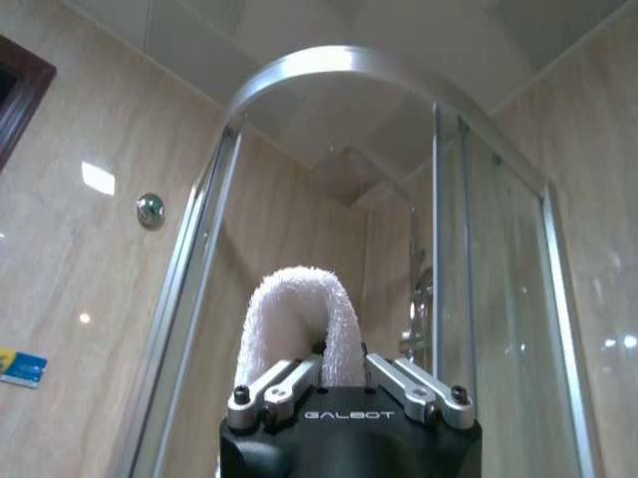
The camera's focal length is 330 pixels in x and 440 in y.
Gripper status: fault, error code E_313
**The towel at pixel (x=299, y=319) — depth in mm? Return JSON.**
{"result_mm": 183}

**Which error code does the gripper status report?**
E_313

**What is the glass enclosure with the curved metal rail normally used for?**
It is used for taking a shower without splashing water around the room.

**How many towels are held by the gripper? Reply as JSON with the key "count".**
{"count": 1}

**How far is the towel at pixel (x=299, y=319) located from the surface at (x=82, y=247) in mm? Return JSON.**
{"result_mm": 1167}

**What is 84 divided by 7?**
12

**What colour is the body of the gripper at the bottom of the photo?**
Black

